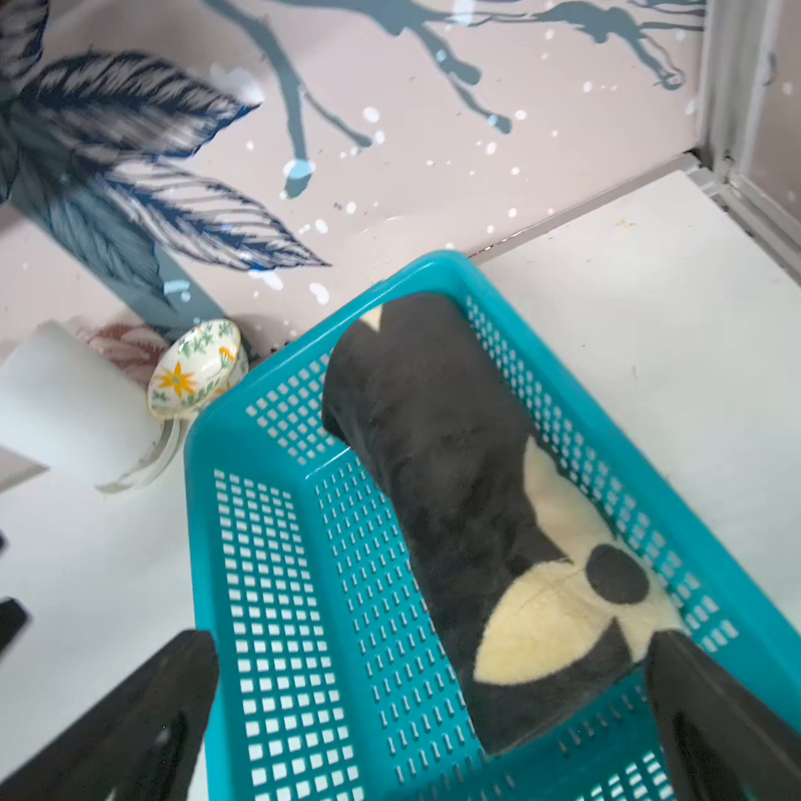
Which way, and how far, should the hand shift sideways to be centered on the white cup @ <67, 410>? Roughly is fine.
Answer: 32 centimetres to the left
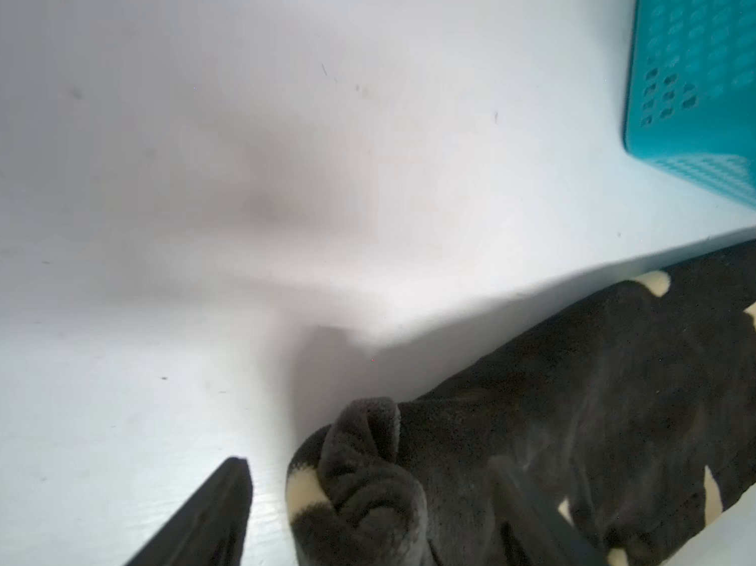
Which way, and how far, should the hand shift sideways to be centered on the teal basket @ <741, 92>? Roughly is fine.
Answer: 21 centimetres to the right
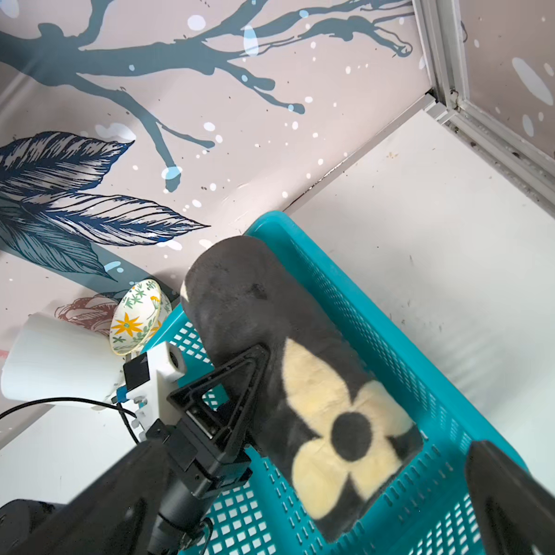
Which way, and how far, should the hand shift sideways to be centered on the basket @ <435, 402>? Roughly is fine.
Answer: 9 centimetres to the right
